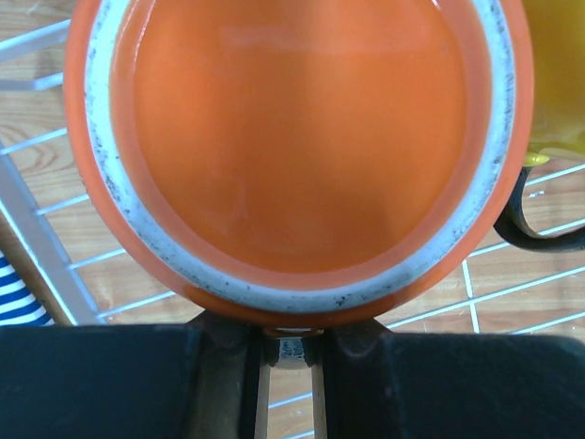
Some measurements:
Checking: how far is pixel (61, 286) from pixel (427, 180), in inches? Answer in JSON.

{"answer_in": 8.5}

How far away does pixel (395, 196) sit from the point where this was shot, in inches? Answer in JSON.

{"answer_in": 3.0}

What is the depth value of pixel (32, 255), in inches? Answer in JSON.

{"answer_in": 8.0}

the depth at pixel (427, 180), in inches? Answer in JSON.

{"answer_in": 3.0}

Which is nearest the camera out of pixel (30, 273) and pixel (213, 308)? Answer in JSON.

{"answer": "pixel (213, 308)"}

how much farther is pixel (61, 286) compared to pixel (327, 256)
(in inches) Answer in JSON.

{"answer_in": 5.3}

